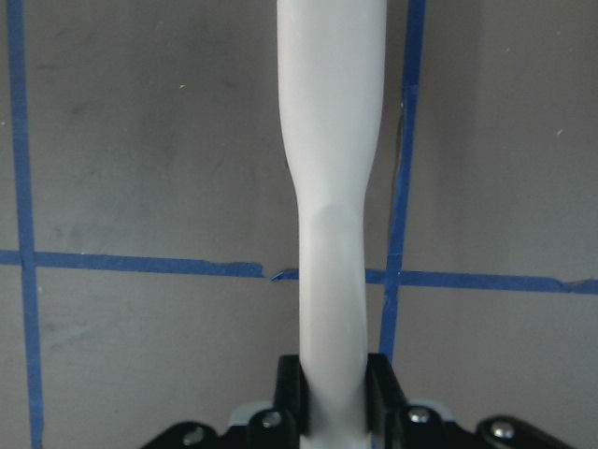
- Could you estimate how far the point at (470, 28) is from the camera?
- 0.249 meters.
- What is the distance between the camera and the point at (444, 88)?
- 0.256 meters.
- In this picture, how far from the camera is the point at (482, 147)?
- 0.261 meters.
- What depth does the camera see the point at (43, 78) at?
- 0.260 meters.
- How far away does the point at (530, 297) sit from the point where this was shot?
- 0.278 meters.
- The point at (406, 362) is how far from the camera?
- 0.288 meters.
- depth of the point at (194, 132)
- 0.264 meters.
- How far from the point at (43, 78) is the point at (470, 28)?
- 0.254 meters.
